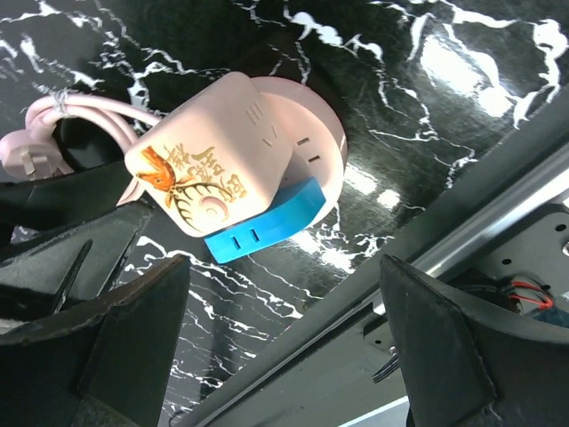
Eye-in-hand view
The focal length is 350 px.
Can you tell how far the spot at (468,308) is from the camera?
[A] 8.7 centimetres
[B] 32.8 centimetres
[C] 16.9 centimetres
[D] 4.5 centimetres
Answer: A
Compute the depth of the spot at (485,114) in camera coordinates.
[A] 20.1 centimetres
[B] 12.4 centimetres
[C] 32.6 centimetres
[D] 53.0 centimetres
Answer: A
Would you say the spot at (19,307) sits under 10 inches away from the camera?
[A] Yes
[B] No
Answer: A
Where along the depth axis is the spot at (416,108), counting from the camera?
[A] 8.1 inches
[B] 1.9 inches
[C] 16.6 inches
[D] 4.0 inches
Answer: A
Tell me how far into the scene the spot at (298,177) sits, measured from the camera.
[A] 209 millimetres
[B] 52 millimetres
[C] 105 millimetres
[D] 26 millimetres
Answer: A
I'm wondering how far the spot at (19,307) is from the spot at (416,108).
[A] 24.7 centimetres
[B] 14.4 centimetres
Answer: A
